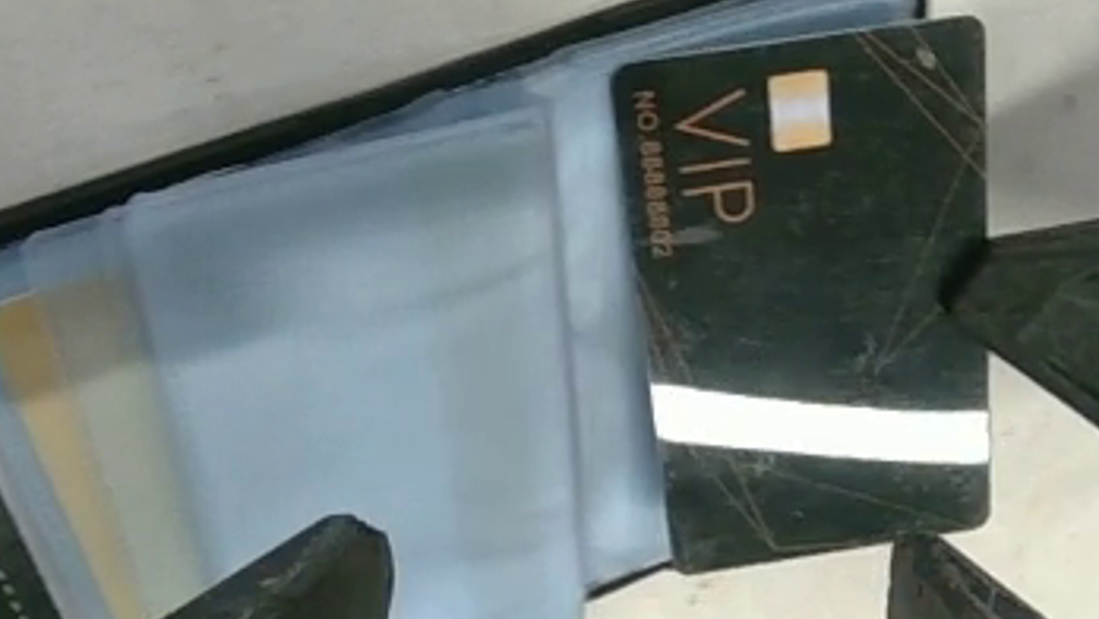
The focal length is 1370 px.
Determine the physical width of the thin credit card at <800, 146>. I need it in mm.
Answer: About 46mm
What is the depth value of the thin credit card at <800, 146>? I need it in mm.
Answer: About 196mm
